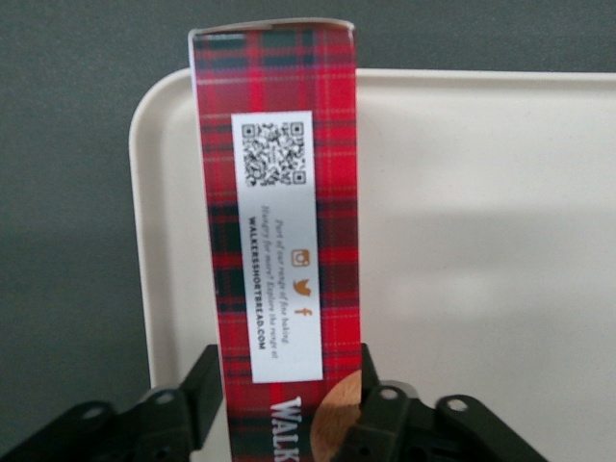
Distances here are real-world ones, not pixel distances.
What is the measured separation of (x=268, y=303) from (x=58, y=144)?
135 millimetres

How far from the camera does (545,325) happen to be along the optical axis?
195 mm

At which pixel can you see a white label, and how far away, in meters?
[274, 241], 0.103 meters

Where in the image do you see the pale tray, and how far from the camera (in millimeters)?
(481, 241), 185 millimeters

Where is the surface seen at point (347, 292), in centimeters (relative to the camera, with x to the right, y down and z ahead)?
(1.1, 1.6, 10.6)

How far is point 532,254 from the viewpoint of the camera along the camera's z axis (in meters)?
0.188

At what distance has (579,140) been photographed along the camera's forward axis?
179 millimetres

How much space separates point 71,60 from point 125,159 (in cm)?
4.7

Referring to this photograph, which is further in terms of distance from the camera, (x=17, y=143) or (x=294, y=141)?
(x=17, y=143)

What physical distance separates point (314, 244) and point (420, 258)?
0.320 feet

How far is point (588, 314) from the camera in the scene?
0.195 metres

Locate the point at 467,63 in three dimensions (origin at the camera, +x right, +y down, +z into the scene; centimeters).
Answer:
(7.3, -8.0, 17.2)

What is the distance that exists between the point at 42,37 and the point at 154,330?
13.9cm

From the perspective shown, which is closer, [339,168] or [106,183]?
[339,168]

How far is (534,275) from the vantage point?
19.0cm

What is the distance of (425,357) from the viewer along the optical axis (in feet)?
0.641

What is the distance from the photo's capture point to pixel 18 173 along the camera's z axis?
0.171m

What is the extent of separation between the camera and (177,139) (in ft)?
0.554
